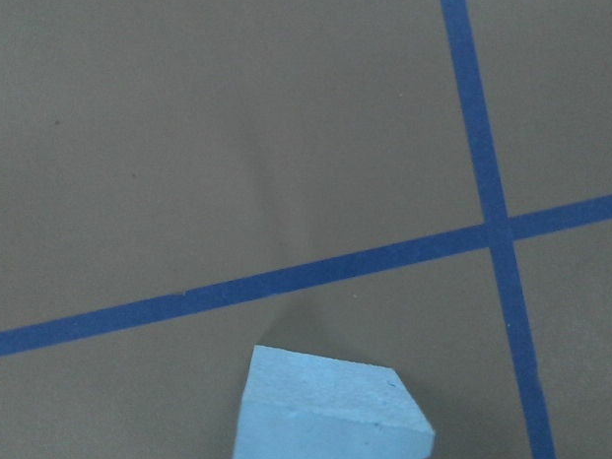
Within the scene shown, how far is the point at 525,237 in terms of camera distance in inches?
7.44

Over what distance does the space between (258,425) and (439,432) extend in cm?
9.9

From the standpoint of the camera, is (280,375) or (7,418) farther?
(7,418)

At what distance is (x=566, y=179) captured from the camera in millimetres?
188

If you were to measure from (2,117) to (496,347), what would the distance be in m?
0.22

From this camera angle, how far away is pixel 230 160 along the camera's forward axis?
18.5 centimetres

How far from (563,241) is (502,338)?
0.156 feet

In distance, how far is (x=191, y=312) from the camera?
0.617 feet

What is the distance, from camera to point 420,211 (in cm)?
18.8

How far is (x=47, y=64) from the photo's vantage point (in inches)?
7.14

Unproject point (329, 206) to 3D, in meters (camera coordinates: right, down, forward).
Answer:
(0.010, -0.009, 0.187)

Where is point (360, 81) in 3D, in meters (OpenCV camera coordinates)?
(0.022, -0.060, 0.184)

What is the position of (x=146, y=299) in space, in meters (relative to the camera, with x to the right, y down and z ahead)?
(-0.065, 0.029, 0.187)

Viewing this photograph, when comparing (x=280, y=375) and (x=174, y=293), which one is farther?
(x=174, y=293)

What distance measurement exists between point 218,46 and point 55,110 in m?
0.07

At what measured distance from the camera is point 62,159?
18.3cm

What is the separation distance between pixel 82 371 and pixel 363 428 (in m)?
0.12

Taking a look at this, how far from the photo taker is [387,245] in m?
0.19

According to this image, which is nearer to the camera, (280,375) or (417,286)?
(280,375)

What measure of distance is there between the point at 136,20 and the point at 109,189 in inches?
2.67

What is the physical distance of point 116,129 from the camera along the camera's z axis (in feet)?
0.60
